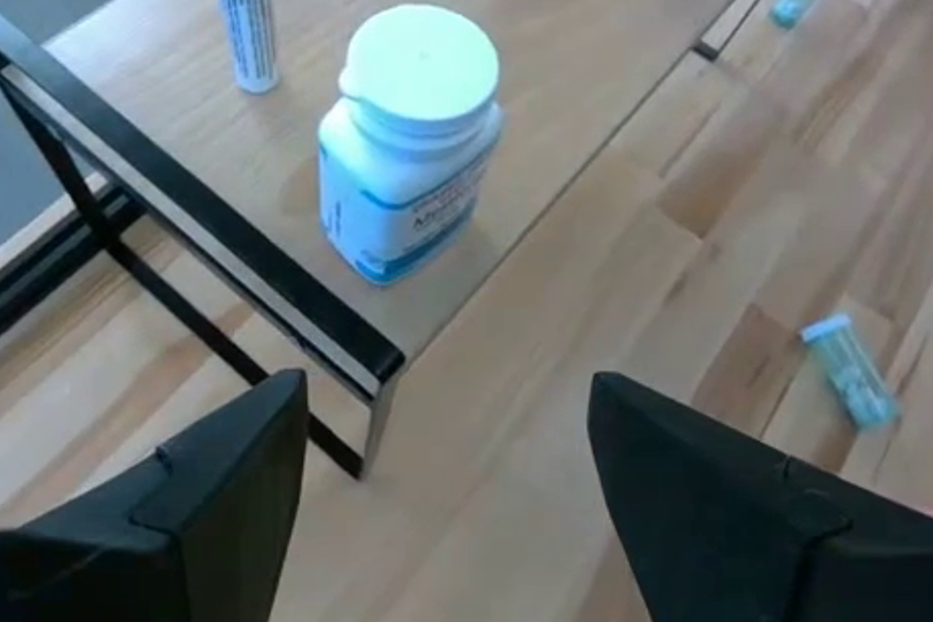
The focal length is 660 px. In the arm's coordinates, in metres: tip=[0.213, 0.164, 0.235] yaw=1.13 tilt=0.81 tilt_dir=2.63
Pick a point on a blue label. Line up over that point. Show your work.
Blue label: at (390, 227)
Where the gripper would land: (387, 545)
Offset right in the image ≈ -0.009 m
Offset up in the image ≈ 0.071 m
Image right, in the arm's axes = (cos(yaw), sin(yaw)) = (cos(1.13), sin(1.13)) = (0.427, 0.904)
Image up, in the arm's axes = (-sin(yaw), cos(yaw)) = (-0.904, 0.427)
Move = offset right × image right + offset up × image up = -0.009 × (0.427, 0.904) + 0.071 × (-0.904, 0.427) = (-0.068, 0.022) m
Target = tip + move = (0.213, 0.164) + (-0.068, 0.022) = (0.145, 0.186) m
Length of the move = √((-0.068)² + 0.022²) = 0.071 m
Lined up before the move (within 0.02 m)? 0.071 ≥ 0.02, so no
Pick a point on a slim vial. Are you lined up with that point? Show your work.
Slim vial: at (239, 3)
Where the gripper would land: (387, 545)
Offset right in the image ≈ -0.060 m
Offset up in the image ≈ 0.154 m
Image right, in the arm's axes = (cos(yaw), sin(yaw)) = (cos(1.13), sin(1.13)) = (0.427, 0.904)
Image up, in the arm's axes = (-sin(yaw), cos(yaw)) = (-0.904, 0.427)
Move = offset right × image right + offset up × image up = -0.060 × (0.427, 0.904) + 0.154 × (-0.904, 0.427) = (-0.165, 0.012) m
Target = tip + move = (0.213, 0.164) + (-0.165, 0.012) = (0.048, 0.176) m
Length of the move = √((-0.165)² + 0.012²) = 0.165 m
Lined up (within 0.02 m)? 0.165 ≥ 0.02, so no
